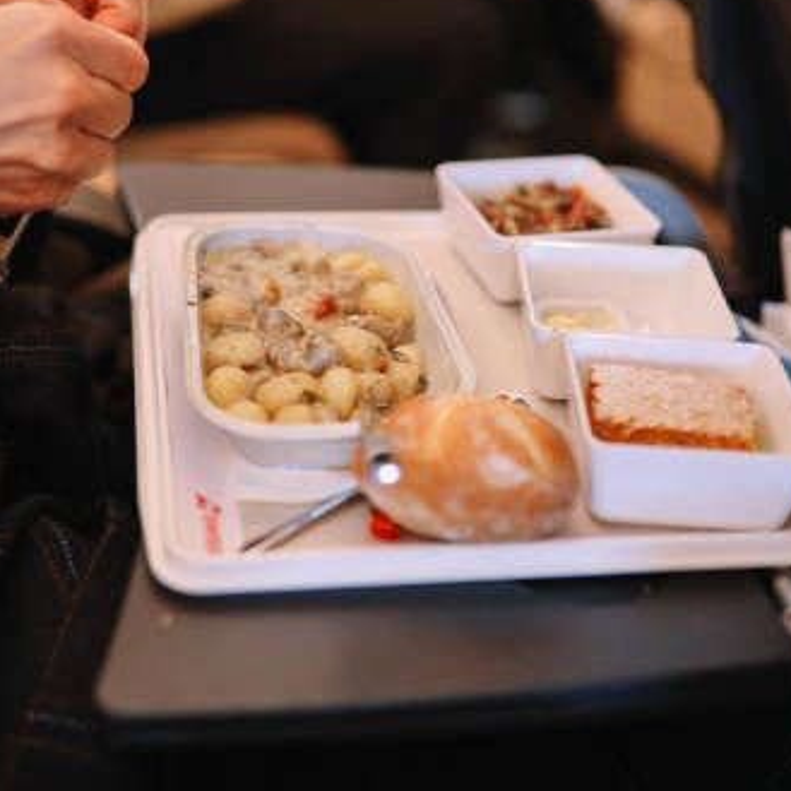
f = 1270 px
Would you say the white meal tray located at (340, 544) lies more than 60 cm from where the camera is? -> no
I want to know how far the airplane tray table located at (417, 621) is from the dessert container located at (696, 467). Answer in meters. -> 0.120 m
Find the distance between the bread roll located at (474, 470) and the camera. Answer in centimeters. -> 47.1 cm
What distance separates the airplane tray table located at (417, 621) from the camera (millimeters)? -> 457 mm
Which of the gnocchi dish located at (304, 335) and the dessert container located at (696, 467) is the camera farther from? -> the gnocchi dish
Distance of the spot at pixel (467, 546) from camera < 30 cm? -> no
